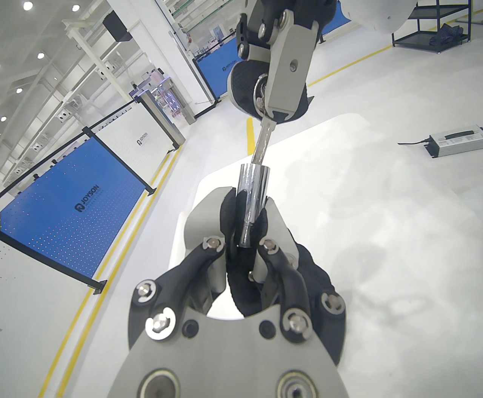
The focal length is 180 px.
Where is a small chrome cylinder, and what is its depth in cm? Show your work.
Location: (254, 176)
Edge pixels: (244, 247), (255, 163)
Apparent span = √((255 − 244)² + (247 − 163)²) = 85 px
True span ≈ 5.1 cm
Distance = focal length × true span / apparent span = 180 × 5.1 / 85 = 10.8 cm
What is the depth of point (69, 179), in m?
1.852
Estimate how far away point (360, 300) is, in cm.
24.7
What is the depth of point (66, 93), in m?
4.300
